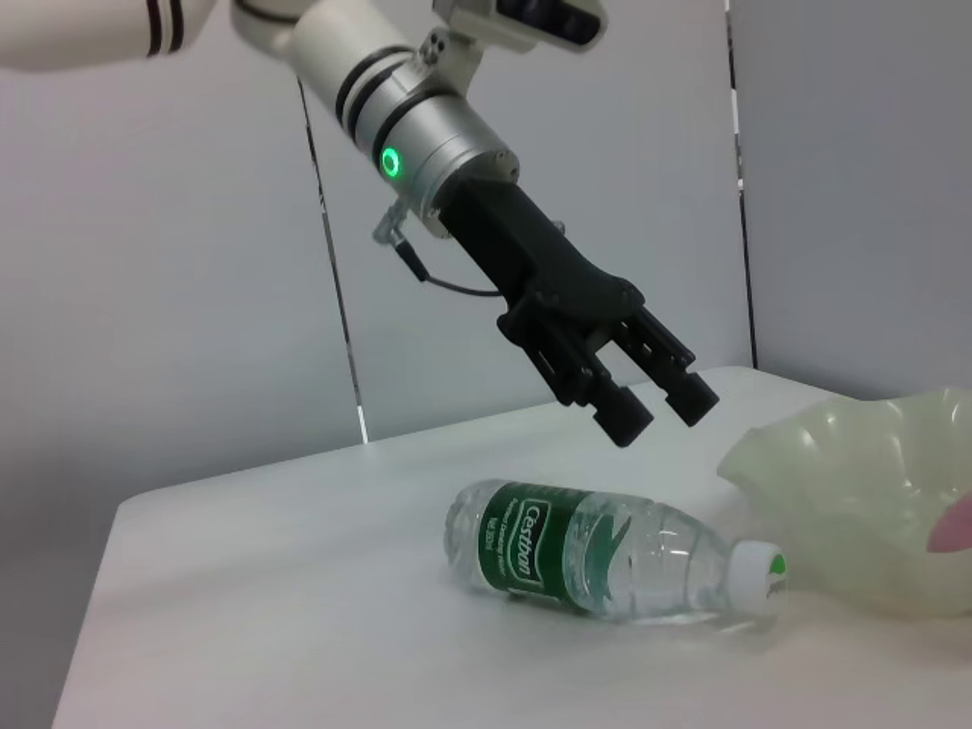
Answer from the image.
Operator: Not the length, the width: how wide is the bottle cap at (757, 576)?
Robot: Around 2.6 cm
